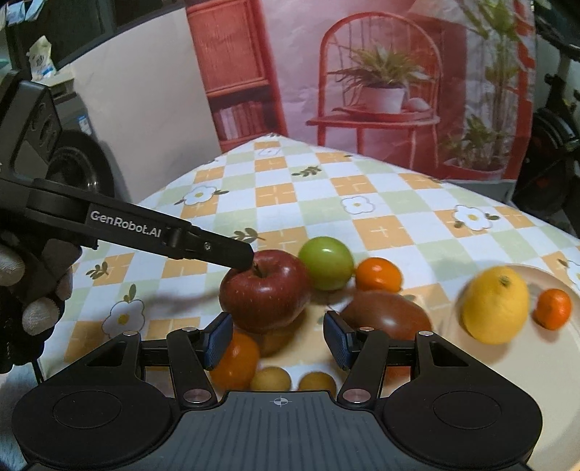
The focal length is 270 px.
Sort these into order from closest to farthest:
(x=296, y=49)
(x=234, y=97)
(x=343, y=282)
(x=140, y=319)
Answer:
(x=343, y=282) < (x=140, y=319) < (x=296, y=49) < (x=234, y=97)

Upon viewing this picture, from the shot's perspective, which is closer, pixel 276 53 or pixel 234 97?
pixel 276 53

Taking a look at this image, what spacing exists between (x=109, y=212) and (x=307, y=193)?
0.29 meters

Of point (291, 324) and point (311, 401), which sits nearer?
point (311, 401)

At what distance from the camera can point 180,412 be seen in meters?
0.05

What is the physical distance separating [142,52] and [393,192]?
43.44 inches

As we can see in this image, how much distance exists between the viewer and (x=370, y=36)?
0.55 meters

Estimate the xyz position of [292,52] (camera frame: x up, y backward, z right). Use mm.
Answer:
(555, -596, 41)

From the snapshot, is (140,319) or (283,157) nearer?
(140,319)

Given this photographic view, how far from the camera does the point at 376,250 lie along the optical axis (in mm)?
262

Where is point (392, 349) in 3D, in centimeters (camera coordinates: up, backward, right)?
(-3.4, -8.7, 4.1)

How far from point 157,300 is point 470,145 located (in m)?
1.07

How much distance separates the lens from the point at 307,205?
1.116ft

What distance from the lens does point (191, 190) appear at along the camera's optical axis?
16.80 inches

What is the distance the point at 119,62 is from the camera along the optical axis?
30.52 inches

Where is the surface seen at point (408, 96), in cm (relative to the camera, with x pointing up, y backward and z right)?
(48.8, -66.9, 40.7)

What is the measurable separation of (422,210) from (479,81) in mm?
793

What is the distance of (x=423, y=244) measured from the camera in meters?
0.26

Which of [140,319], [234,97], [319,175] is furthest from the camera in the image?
[234,97]

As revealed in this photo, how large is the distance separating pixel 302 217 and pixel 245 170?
18.2 cm

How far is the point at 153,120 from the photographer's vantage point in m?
0.98

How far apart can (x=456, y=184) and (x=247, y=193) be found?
2.960 ft

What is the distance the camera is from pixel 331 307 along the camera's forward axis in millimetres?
220
